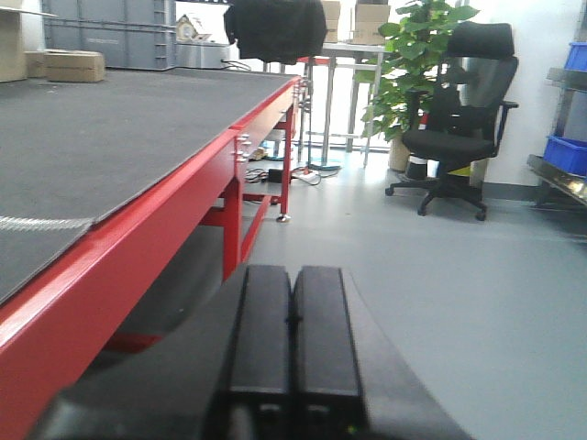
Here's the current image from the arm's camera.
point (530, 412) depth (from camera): 4.3 feet
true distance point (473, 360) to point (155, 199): 4.5 feet
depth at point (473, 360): 5.1 feet
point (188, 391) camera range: 0.2 feet
